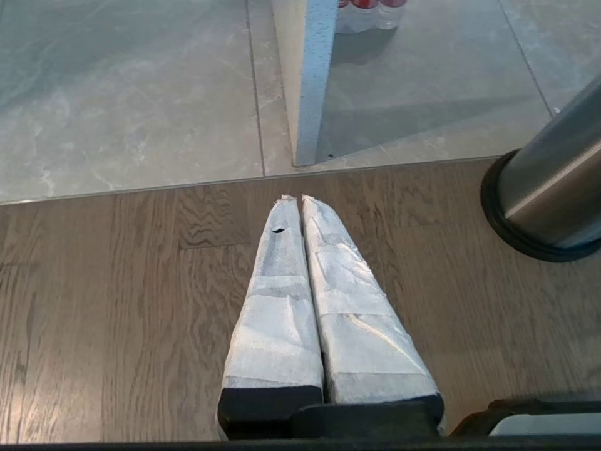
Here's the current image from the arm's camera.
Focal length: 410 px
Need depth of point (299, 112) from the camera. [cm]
66.7 centimetres
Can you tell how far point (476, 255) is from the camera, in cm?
76.9 centimetres
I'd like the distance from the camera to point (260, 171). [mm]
814 millimetres
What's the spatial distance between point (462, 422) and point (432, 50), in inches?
30.7 inches
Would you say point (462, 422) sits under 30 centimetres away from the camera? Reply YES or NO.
NO
